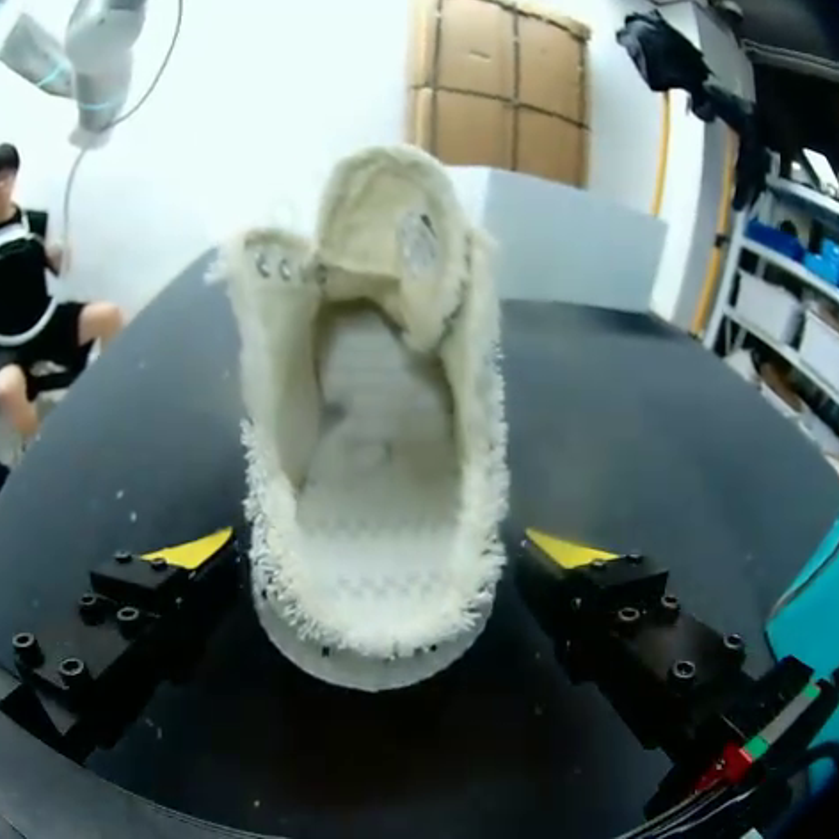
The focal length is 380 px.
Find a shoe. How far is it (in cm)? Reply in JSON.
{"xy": [374, 431], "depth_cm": 16.8}
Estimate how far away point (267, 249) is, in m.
0.13
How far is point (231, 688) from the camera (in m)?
0.08
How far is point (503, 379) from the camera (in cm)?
24.3
